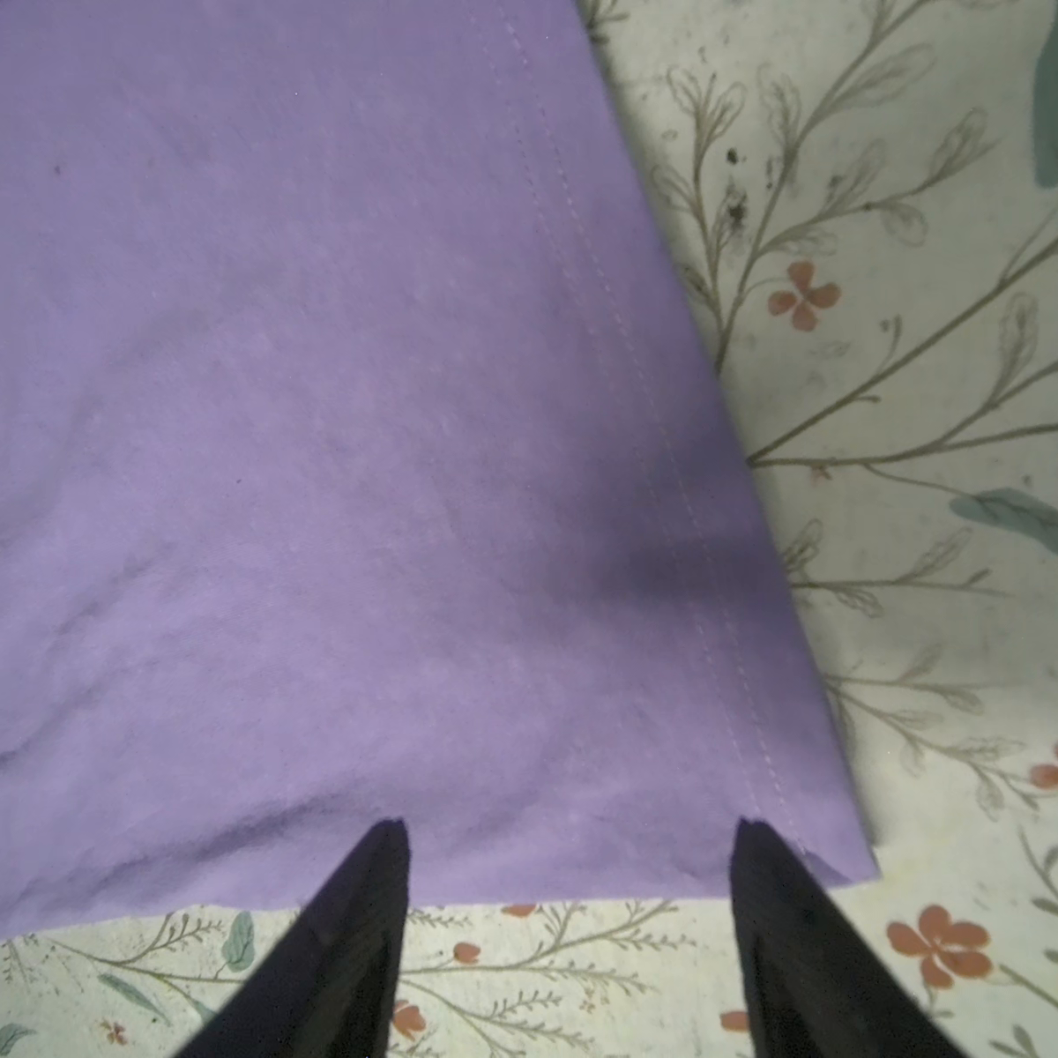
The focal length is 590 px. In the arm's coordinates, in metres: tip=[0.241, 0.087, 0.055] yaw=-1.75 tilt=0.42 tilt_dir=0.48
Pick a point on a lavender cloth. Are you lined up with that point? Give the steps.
Lavender cloth: at (264, 516)
Where the gripper would land: (619, 717)
Error right in the image ≈ -0.091 m
Error up in the image ≈ 0.042 m
Image right, in the arm's axes = (cos(yaw), sin(yaw)) = (cos(-1.75), sin(-1.75)) = (-0.178, -0.984)
Image up, in the arm's axes = (-sin(yaw), cos(yaw)) = (0.984, -0.178)
Move = error right × image right + error up × image up = -0.091 × (-0.178, -0.984) + 0.042 × (0.984, -0.178) = (0.058, 0.082) m
Target = tip + move = (0.241, 0.087) + (0.058, 0.082) = (0.299, 0.169) m
Distance to move = √(0.058² + 0.082²) = 0.100 m
Lined up (within 0.02 m)? 0.100 ≥ 0.02, so no
